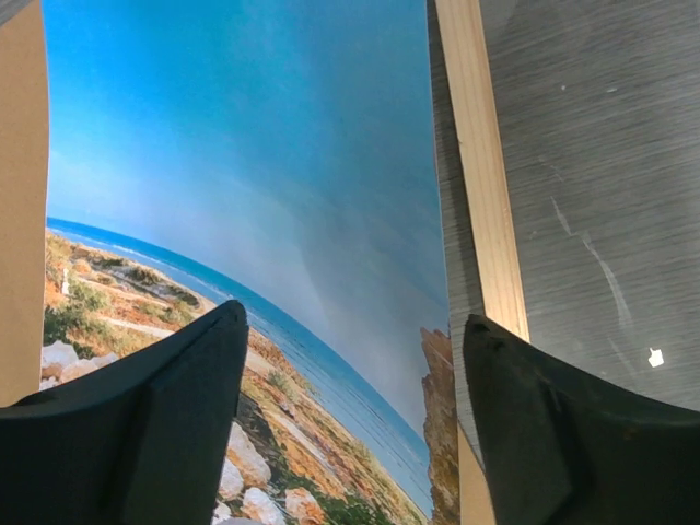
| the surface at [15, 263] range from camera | 31.0 centimeters |
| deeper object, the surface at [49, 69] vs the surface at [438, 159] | the surface at [49, 69] |
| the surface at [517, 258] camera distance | 24.1 centimeters |
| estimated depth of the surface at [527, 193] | 23.5 centimeters |
